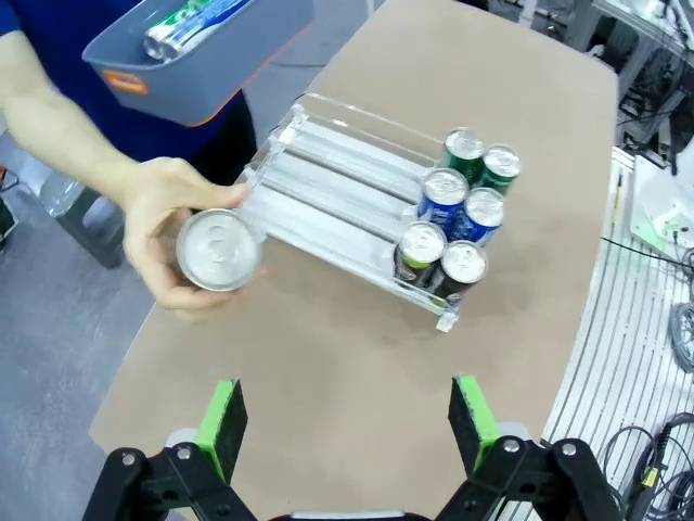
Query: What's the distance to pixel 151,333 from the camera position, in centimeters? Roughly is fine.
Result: 53 cm
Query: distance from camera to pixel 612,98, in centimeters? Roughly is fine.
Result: 68 cm
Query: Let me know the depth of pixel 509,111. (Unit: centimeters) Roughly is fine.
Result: 66 cm
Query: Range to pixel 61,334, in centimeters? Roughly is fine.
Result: 140 cm
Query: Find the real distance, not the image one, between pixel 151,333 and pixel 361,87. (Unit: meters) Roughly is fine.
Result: 0.56 m
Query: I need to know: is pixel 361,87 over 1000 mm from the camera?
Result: no
